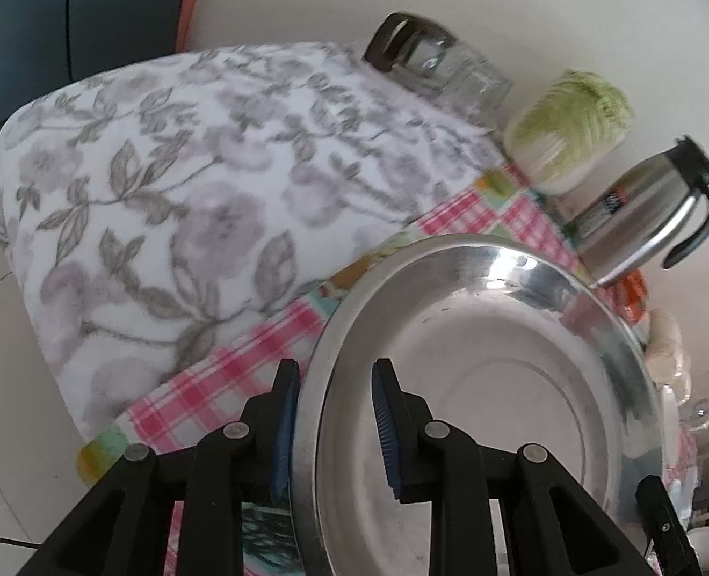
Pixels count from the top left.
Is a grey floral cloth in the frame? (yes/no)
Yes.
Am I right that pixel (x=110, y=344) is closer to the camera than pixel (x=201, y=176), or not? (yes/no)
Yes.
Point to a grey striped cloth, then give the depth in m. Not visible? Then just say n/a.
n/a
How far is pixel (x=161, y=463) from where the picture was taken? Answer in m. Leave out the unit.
0.062
